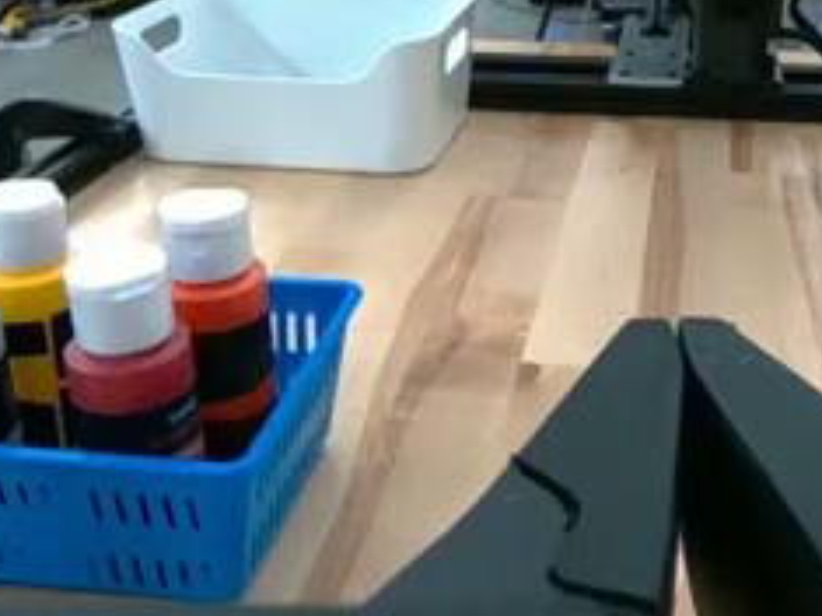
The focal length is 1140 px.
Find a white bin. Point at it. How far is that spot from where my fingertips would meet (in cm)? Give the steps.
Where the fingertips would meet: pixel (678, 363), depth ≈ 11.0 cm
White bin: pixel (358, 113), depth ≈ 63.9 cm
Forward = object depth - fingertip depth = 63.9 - 11.0 = 52.9 cm
Right of the fingertips ≈ -13.1 cm
Down from the fingertips ≈ -4.8 cm
Straight-line distance = √(forward² + right² + down²) = √(52.9² + (-13.1)² + (-4.8)²) = 54.7 cm
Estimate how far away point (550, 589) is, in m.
0.06
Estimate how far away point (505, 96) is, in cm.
76.7
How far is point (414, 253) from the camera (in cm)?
55.8
